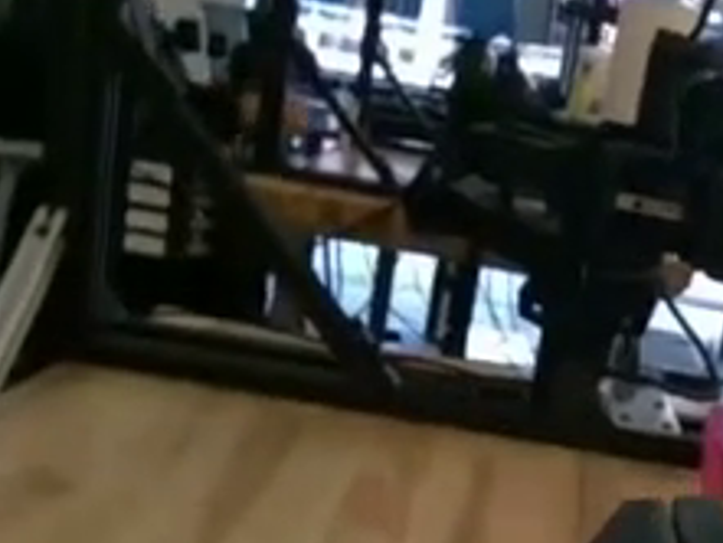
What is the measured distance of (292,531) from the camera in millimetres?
575

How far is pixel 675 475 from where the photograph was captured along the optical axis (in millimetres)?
718

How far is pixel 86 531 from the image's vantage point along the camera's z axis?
0.553 meters

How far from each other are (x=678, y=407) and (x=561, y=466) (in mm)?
133

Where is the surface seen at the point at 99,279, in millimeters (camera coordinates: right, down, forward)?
(-177, 8, 806)

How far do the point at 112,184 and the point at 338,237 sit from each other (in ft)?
3.326

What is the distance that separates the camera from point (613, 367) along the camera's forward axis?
30.85 inches

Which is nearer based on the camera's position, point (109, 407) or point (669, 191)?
point (669, 191)

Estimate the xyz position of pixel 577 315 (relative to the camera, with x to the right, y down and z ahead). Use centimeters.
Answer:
(15.1, 3.0, 73.7)

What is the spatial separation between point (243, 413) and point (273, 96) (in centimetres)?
132.7

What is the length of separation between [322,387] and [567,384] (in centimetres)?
17.6

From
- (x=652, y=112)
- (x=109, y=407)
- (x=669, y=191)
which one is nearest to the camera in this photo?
(x=669, y=191)

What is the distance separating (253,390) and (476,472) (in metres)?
0.190

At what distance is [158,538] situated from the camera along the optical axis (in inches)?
21.73

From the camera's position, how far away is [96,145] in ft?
2.544

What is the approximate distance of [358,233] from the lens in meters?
1.797

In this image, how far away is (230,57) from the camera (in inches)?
84.98

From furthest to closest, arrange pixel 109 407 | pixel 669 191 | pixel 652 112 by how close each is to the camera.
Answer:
pixel 109 407 → pixel 652 112 → pixel 669 191

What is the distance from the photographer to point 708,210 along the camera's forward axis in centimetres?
57.5

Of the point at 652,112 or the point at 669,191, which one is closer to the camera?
the point at 669,191

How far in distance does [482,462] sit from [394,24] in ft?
14.279

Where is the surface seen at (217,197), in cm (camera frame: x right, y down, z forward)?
(-9.2, -4.8, 77.0)
